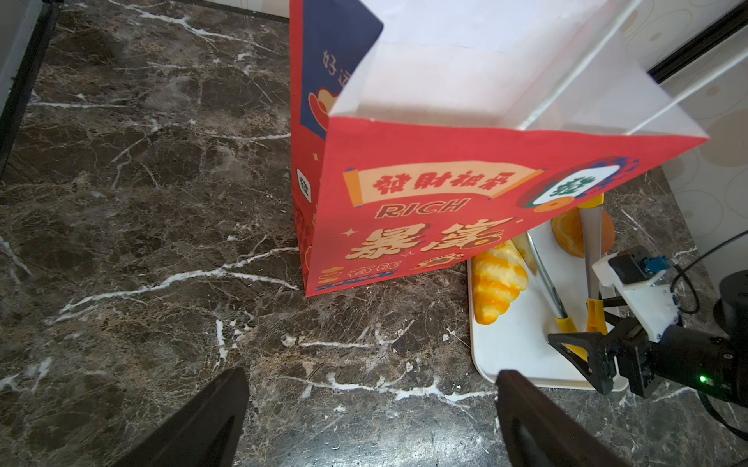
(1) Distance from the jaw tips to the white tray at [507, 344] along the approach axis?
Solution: 20.0 centimetres
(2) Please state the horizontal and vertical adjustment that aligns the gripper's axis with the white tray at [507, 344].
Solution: 19.3 centimetres right, 21.1 centimetres down
